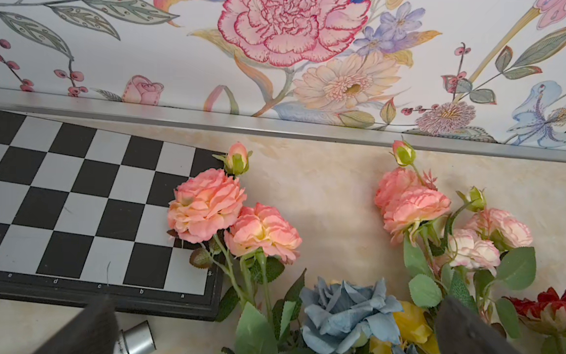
The camera sees point x=155, y=25 at a depth of 335 millimeters.
As far as I can tell, point x=189, y=126 is 423 millimeters from the camera.
From the viewpoint of this photo, point x=79, y=91 is 413 millimeters away.
Between point x=231, y=298 and point x=544, y=128, the distance is 562 millimeters.
Relative to the camera, point x=83, y=350 sits at a depth of 87 millimeters.
The estimated distance from point x=79, y=91 to point x=189, y=126 is 148 millimeters.
In the depth comparison of point x=231, y=298 and point x=544, y=128, the closer one is point x=231, y=298.
From the viewpoint of this photo, point x=157, y=210 is 335 millimeters away.
